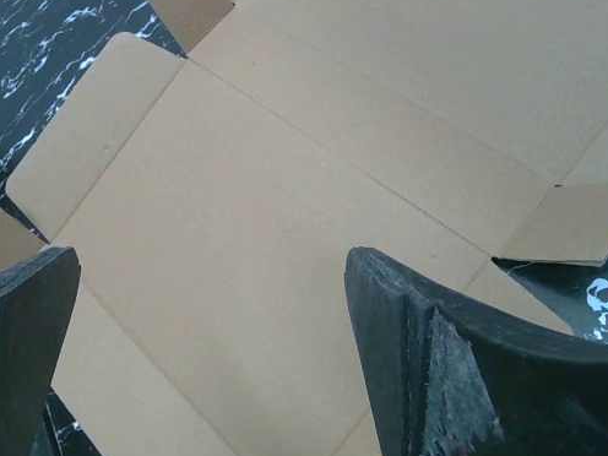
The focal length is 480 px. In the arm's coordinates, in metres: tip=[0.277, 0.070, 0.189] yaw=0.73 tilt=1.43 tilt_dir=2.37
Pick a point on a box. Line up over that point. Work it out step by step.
Box: pixel (397, 75)
Spot straight below the gripper: (346, 361)
Gap right in the image ≈ 0.066 m
Gap up in the image ≈ 0.176 m
Image right, in the arm's axes = (cos(yaw), sin(yaw)) = (cos(0.73), sin(0.73)) = (0.745, 0.667)
Image up, in the arm's axes = (-sin(yaw), cos(yaw)) = (-0.667, 0.745)
Move = gap right * image right + gap up * image up = 0.066 * (0.745, 0.667) + 0.176 * (-0.667, 0.745) = (-0.068, 0.175) m
Target = tip + move = (0.277, 0.070) + (-0.068, 0.175) = (0.209, 0.245) m
Distance to move = sqrt((-0.068)^2 + 0.175^2) = 0.188 m
Lined up before the move (within 0.02 m)? 0.188 >= 0.02, so no
